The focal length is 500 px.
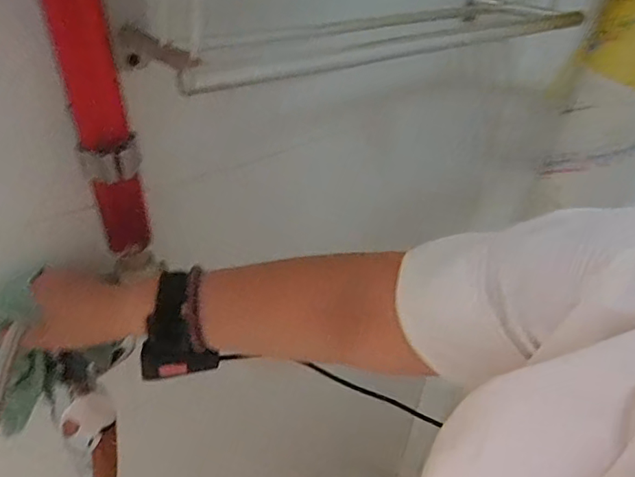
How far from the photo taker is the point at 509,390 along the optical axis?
29.8 centimetres

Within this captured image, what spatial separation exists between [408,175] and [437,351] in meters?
0.679

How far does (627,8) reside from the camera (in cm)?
68.2

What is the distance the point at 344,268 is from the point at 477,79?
520 millimetres

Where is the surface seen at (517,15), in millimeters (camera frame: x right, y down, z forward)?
(270, -312, 739)

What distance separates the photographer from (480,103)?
86.4 cm

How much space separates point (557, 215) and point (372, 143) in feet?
2.007

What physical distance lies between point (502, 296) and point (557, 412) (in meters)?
0.076

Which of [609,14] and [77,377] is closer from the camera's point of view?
[77,377]

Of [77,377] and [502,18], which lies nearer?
[77,377]

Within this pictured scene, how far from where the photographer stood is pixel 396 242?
114.3 cm

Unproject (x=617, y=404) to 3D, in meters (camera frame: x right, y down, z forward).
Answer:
(0.130, 0.073, 0.248)

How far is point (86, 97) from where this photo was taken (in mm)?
373

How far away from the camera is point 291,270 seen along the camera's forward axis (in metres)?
0.427

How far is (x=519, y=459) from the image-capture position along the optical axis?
0.275 meters

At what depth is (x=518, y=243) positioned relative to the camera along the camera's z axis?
1.117ft

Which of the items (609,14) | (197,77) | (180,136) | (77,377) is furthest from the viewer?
(180,136)

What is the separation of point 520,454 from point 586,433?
3.6 centimetres

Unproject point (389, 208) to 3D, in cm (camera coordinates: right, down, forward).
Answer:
(13.9, -6.5, 107.4)

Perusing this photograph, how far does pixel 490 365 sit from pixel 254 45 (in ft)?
1.061

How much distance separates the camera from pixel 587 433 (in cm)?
25.3

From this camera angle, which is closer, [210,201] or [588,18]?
[588,18]

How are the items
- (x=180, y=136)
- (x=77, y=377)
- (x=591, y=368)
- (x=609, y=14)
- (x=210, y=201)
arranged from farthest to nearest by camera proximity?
(x=210, y=201), (x=180, y=136), (x=609, y=14), (x=77, y=377), (x=591, y=368)
